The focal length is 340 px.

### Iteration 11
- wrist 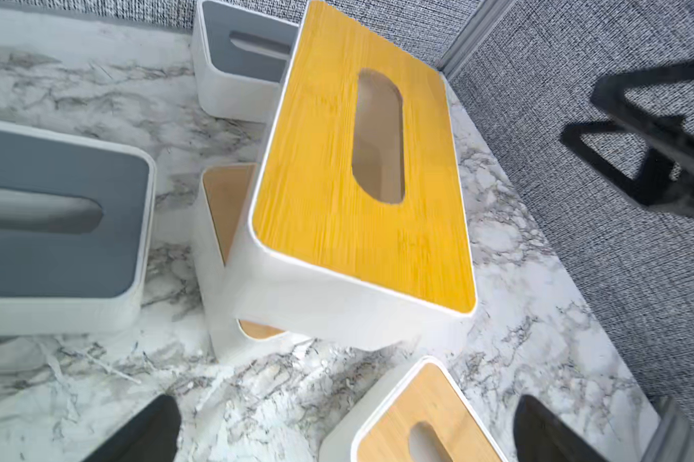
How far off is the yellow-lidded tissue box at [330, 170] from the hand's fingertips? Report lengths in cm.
around 10.9 cm

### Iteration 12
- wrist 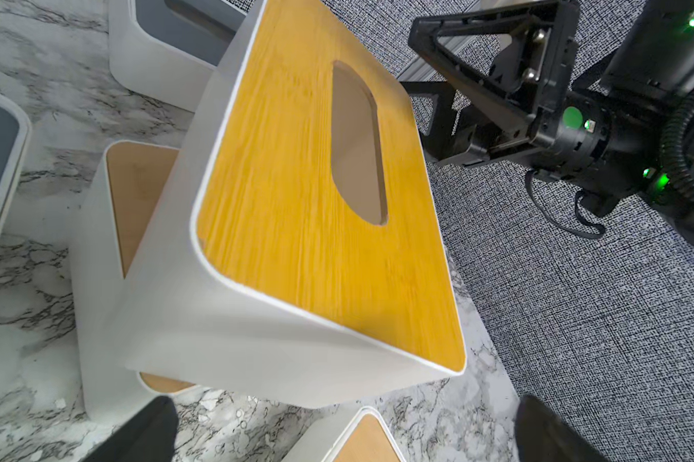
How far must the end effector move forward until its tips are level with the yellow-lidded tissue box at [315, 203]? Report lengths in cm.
around 5.8 cm
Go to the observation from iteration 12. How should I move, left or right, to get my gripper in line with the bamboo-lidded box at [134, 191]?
left
